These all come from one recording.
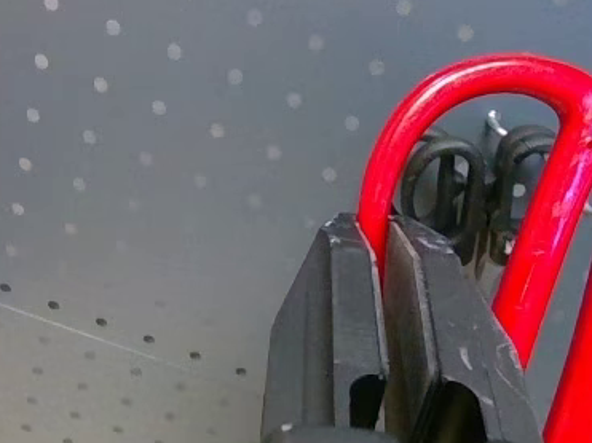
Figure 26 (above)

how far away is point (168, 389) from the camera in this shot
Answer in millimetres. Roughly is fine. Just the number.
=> 317
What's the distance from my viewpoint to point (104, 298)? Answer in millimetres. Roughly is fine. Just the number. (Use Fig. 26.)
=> 294
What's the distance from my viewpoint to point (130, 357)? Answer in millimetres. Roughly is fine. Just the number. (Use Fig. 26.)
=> 310
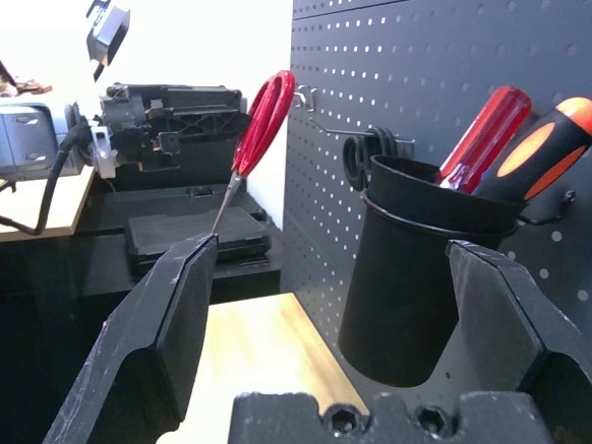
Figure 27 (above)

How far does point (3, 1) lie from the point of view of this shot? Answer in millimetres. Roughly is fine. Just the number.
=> 1587
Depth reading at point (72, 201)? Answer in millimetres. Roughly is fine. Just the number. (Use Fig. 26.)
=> 270
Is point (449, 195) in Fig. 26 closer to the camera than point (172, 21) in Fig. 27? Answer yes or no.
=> yes
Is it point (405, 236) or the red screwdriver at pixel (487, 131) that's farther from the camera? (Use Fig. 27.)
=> red screwdriver at pixel (487, 131)
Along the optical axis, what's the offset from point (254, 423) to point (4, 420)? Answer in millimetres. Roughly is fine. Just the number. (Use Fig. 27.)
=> 770
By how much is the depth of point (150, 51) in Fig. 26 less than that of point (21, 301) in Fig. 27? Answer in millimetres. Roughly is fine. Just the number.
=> 519
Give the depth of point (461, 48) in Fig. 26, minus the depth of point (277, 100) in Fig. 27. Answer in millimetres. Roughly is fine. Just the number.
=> -83
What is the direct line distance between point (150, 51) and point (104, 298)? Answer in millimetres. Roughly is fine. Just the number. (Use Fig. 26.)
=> 120
